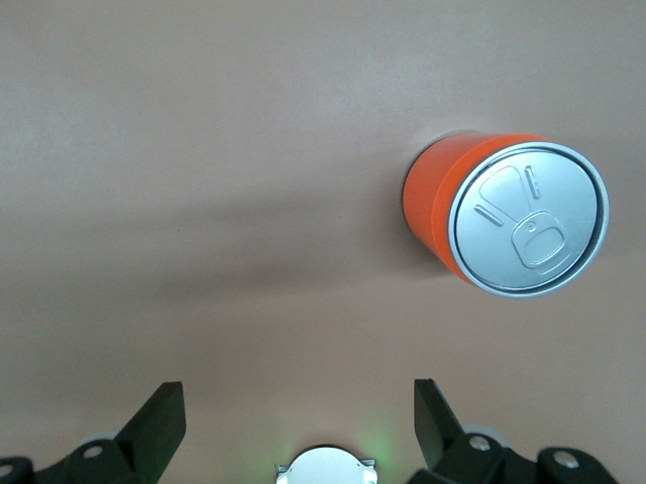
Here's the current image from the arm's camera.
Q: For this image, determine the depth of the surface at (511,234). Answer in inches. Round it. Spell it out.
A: Sixteen inches
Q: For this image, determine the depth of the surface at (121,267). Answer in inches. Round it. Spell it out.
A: Twenty-five inches
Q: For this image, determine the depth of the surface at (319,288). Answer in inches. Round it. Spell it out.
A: Twenty-five inches
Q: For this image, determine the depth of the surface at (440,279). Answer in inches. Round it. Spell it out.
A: Twenty-five inches
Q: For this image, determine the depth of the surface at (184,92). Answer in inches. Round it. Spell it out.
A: Twenty-two inches
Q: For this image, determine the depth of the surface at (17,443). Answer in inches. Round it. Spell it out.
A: Twenty-eight inches
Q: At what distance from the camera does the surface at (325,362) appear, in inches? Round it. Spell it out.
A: Twenty-six inches
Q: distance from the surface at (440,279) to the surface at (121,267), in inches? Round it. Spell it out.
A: Twenty inches
